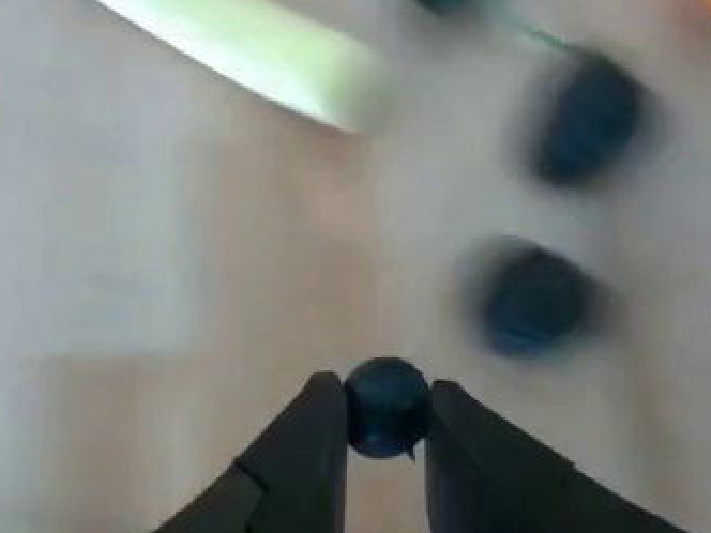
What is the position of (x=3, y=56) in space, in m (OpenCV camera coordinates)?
(-0.091, -0.054, 0.176)

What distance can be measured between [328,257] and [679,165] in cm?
7.7

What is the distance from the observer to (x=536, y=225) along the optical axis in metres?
0.151

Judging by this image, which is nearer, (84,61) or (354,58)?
(354,58)

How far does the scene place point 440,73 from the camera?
0.158 metres

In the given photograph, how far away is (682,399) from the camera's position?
143 mm

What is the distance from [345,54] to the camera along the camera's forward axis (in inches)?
5.88

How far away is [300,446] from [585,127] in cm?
8.8

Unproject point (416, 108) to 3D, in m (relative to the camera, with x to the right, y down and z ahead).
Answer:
(0.013, -0.035, 0.158)

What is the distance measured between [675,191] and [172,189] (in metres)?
0.112

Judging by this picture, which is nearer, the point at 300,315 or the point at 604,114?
the point at 604,114

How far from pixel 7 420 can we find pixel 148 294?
0.157 feet

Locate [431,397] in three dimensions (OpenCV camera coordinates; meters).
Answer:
(0.011, 0.019, 0.099)

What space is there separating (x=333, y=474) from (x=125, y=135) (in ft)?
0.396

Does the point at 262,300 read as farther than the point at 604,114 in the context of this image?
Yes

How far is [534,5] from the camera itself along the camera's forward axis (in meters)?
0.157

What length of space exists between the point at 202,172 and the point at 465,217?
62 mm

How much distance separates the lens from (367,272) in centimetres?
15.5

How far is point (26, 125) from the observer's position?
0.172 metres

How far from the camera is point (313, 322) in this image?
15.6 cm

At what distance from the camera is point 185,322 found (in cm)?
16.0
